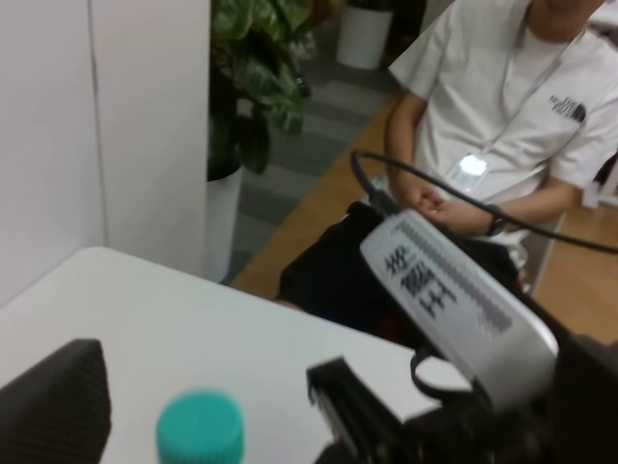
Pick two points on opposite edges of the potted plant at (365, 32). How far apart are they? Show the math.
True span ≈ 34.0 cm
Edges: (340, 29), (387, 36)
Span in the image = √((387 − 340)² + (36 − 29)²) = 48 px
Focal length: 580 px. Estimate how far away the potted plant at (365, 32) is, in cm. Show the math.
Distance from the camera = focal length × true span / span in the image = 580 × 34.0 / 48 = 410.8 cm
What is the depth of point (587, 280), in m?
2.28
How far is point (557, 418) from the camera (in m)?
0.10
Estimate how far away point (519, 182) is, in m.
1.33
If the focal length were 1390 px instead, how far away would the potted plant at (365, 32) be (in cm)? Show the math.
Distance from the camera = focal length × true span / span in the image = 1390 × 34.0 / 48 = 984.6 cm
